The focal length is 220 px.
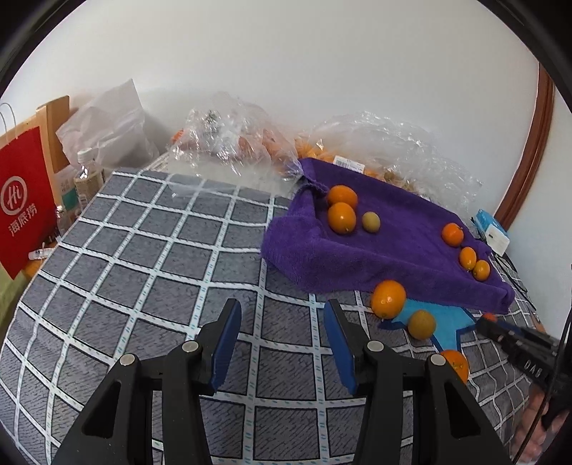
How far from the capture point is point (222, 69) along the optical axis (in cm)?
34.1

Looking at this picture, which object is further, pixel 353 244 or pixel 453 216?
pixel 453 216

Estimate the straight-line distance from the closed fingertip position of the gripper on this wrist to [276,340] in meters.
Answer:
0.026

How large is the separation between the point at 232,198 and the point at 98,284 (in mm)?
164

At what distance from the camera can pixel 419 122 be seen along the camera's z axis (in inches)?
14.97

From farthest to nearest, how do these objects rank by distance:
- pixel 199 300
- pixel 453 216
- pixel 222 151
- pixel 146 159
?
pixel 146 159
pixel 453 216
pixel 222 151
pixel 199 300

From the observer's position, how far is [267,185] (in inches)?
10.53

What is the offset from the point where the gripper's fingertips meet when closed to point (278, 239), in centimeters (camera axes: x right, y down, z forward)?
(-0.3, -4.1, 2.2)

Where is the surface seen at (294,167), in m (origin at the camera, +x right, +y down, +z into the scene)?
(0.014, -0.098, 0.257)

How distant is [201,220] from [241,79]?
1.198 feet

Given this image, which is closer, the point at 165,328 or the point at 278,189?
the point at 165,328

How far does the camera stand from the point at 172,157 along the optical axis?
0.235m

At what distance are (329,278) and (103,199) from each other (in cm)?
25.1

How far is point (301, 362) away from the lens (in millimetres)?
127

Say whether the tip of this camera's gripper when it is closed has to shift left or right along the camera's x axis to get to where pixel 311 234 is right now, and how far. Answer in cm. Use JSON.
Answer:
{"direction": "right", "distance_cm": 2.1}

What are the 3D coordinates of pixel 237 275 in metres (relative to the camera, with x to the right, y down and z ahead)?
(-0.035, 0.021, 0.166)

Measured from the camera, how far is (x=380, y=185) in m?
0.328

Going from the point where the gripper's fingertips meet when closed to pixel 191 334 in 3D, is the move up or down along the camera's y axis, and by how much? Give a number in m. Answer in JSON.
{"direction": "down", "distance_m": 0.020}

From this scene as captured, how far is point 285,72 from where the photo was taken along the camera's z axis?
347 millimetres

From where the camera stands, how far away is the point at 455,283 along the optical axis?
0.584ft

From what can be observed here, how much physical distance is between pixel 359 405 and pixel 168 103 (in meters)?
0.609

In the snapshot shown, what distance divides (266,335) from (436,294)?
0.177m

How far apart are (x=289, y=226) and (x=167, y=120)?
1.571ft

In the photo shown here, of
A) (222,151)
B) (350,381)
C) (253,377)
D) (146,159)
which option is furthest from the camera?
(146,159)

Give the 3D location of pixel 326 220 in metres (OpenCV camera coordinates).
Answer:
(0.050, -0.032, 0.248)

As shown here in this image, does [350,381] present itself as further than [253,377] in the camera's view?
No

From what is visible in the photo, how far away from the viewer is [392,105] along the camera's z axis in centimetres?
36.8
